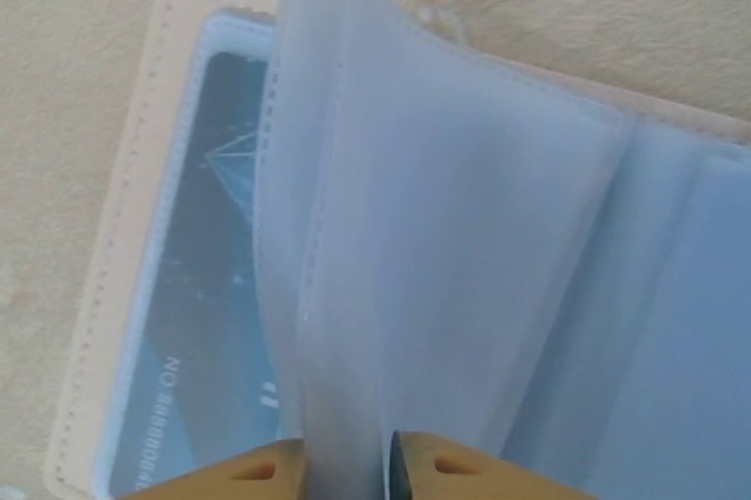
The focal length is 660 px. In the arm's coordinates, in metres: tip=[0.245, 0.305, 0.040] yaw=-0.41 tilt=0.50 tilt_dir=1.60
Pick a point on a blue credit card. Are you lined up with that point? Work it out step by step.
Blue credit card: pixel (194, 400)
Where the gripper would land: (357, 465)
Gap right in the picture ≈ -0.035 m
Gap up in the picture ≈ 0.002 m
Picture right, in the arm's axes = (cos(yaw), sin(yaw)) = (cos(-0.41), sin(-0.41)) = (0.917, -0.399)
Picture up, in the arm's axes = (-sin(yaw), cos(yaw)) = (0.399, 0.917)
Move = gap right × picture right + gap up × picture up = -0.035 × (0.917, -0.399) + 0.002 × (0.399, 0.917) = (-0.031, 0.016) m
Goal = tip + move = (0.245, 0.305) + (-0.031, 0.016) = (0.214, 0.321) m
Distance to move = √((-0.031)² + 0.016²) = 0.035 m
Lined up (within 0.02 m)? 0.035 ≥ 0.02, so no
